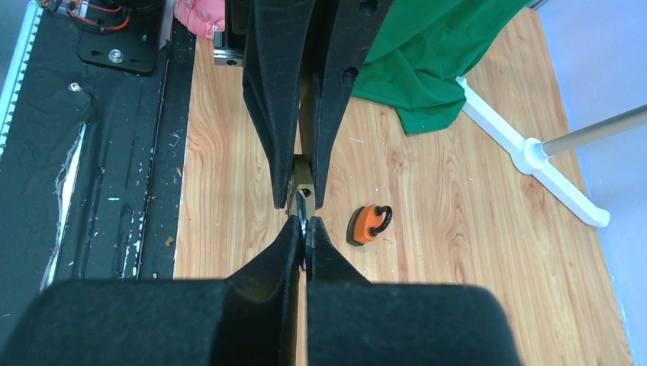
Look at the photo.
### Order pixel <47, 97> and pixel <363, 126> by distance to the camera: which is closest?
pixel <47, 97>

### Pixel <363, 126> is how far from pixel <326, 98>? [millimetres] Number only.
307

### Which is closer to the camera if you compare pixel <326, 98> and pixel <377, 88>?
pixel <326, 98>

